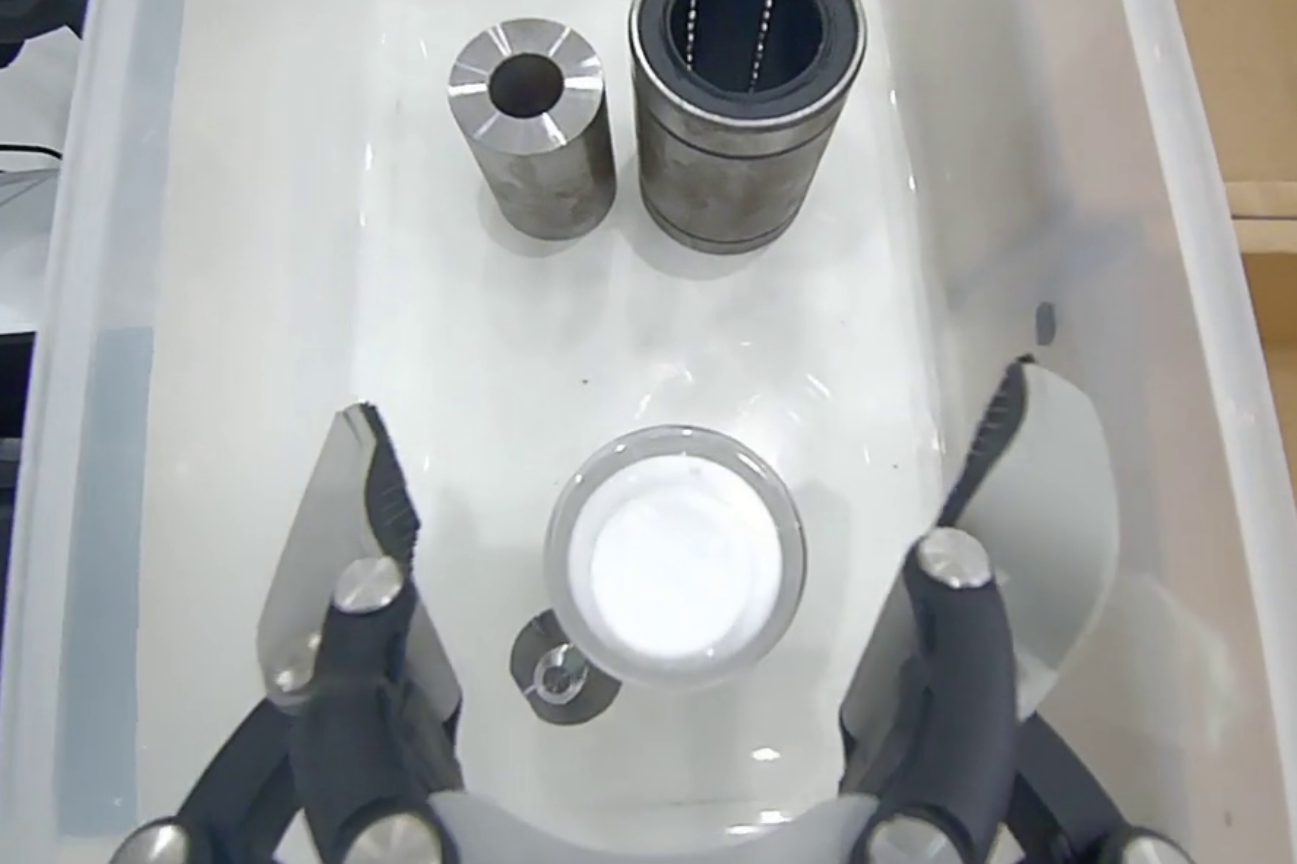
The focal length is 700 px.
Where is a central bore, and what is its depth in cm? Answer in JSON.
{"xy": [524, 82], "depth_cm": 17.3}
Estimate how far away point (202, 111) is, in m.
0.144
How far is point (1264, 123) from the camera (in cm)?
22.1
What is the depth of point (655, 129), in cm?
16.3
